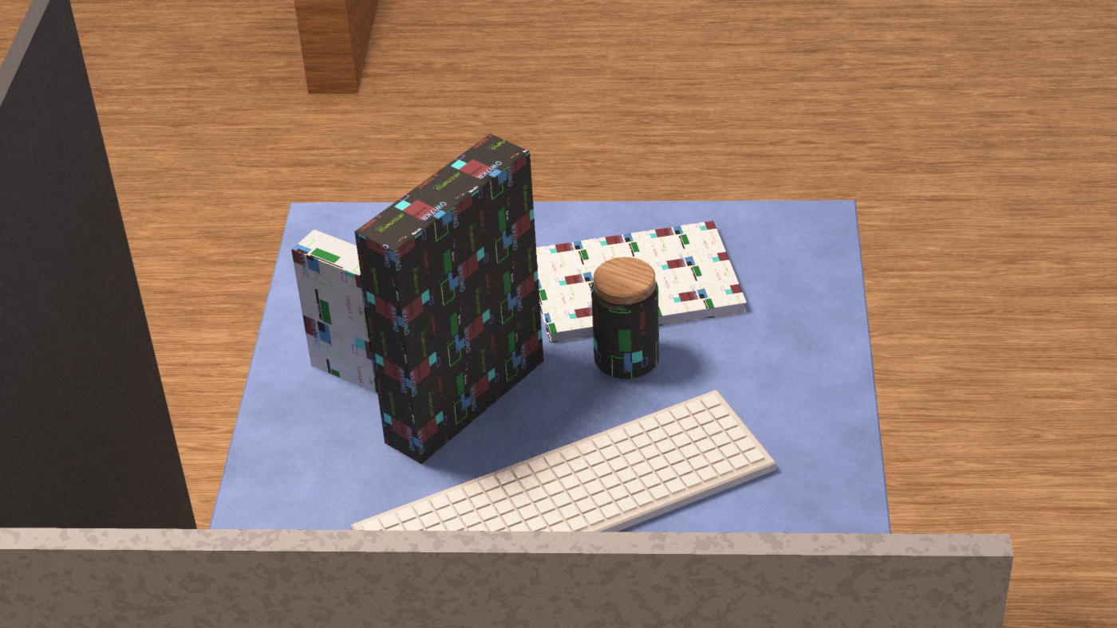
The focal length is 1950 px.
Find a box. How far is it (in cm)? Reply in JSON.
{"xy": [452, 296], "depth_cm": 202.6}
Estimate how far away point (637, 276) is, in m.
2.135
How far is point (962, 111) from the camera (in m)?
4.069
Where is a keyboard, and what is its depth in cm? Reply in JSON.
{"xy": [601, 477], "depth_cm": 206.1}
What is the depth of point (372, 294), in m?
1.983
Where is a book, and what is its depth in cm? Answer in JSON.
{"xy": [676, 263], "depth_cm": 232.4}
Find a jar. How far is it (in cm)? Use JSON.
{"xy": [625, 317], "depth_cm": 212.9}
